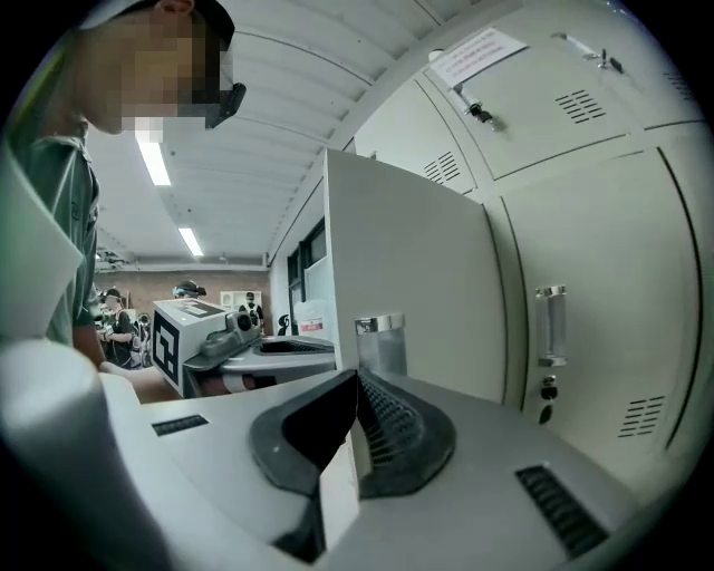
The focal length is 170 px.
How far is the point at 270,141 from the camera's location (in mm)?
1215

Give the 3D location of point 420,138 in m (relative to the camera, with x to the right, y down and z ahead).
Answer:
(0.131, -0.323, 0.290)

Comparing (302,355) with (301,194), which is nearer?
(302,355)

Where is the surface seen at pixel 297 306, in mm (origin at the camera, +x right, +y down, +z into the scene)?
(-560, 185, 1432)

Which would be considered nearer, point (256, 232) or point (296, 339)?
point (296, 339)

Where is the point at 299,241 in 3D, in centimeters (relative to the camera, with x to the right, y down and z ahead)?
(-113.1, -81.5, 296.8)

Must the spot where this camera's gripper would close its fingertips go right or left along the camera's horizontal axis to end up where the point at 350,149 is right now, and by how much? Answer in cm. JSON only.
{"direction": "left", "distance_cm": 7.9}

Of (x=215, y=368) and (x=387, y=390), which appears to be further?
(x=215, y=368)

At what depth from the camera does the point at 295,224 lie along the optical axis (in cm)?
244.0

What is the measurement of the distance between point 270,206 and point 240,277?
2.35 m

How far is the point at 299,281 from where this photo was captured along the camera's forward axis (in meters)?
3.02

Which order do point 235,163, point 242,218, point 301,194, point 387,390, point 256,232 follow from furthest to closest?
point 256,232, point 242,218, point 301,194, point 235,163, point 387,390

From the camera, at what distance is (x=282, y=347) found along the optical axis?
166mm

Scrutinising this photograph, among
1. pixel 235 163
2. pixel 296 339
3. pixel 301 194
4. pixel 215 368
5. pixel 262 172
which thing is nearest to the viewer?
pixel 215 368

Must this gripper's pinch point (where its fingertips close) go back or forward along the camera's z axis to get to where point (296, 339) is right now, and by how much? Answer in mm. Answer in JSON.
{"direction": "forward", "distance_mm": 67}

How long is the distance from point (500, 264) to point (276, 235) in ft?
11.82

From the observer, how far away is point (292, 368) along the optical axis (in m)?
0.12

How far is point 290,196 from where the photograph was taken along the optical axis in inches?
84.06

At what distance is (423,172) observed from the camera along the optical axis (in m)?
0.30

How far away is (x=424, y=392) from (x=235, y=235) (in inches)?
149.86

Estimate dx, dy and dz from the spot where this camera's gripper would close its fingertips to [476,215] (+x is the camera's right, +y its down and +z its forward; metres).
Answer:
(0.174, -0.153, 0.096)

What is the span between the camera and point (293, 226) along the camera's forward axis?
249.1cm

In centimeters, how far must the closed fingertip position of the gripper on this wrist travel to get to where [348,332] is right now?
2.2

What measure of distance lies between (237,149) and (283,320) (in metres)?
2.11

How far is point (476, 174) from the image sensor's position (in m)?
0.21

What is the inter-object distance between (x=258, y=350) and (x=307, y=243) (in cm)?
307.5

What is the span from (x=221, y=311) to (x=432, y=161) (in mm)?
425
